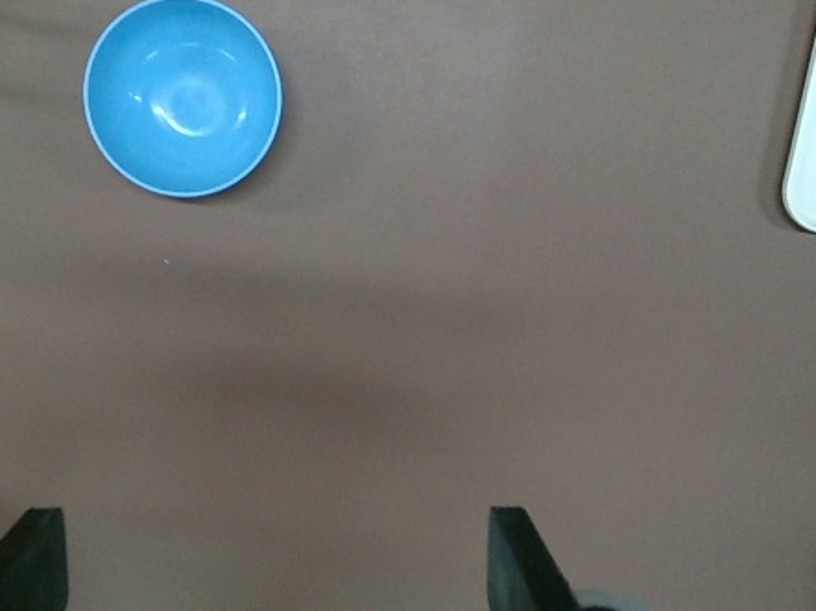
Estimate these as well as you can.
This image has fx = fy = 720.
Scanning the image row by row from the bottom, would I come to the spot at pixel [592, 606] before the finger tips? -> Yes.
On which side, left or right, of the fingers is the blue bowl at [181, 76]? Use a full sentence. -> Horizontally, the blue bowl at [181, 76] is offset from the gripper to the left.
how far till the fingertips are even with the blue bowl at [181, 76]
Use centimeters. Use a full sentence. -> The blue bowl at [181, 76] lies ahead of the gripper tips, along the gripper axis, by 36.9 cm.
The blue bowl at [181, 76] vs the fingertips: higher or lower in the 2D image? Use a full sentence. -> In the 2D image, the blue bowl at [181, 76] appears higher than the fingertips.
